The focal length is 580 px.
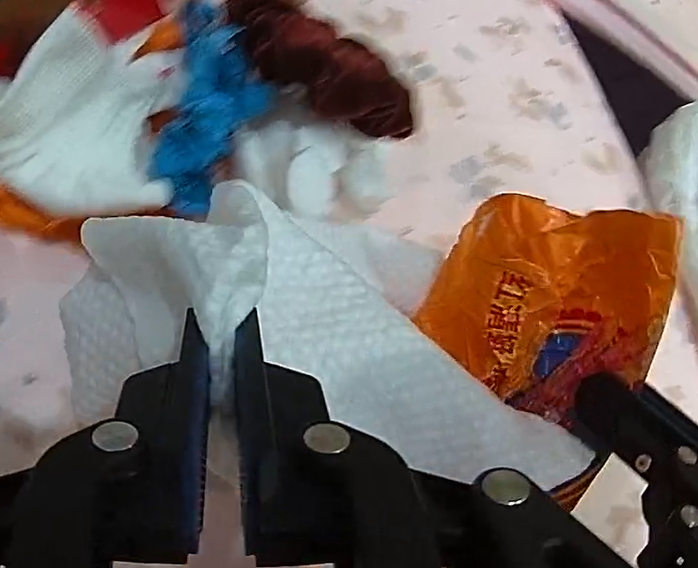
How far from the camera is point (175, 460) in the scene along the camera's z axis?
0.080 m

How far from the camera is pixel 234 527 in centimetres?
18.2

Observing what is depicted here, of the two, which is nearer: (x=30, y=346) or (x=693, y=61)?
(x=30, y=346)

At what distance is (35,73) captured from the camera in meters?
0.151

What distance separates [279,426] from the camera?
0.089m

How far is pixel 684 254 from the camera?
31.2 cm

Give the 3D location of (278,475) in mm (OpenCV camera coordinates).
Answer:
(-9, 28, 81)

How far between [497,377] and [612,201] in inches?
7.43

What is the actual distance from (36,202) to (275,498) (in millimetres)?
146

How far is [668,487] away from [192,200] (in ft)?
0.578

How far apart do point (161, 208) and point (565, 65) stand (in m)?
0.307

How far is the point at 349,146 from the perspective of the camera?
215 mm

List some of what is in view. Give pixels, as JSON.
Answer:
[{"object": "white paper towel", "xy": [294, 307]}]

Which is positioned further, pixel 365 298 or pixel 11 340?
pixel 11 340

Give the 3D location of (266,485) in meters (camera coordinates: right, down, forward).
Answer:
(-0.011, 0.029, 0.080)

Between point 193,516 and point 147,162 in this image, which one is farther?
point 147,162

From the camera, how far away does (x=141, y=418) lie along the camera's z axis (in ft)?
0.286

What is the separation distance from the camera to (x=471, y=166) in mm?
287
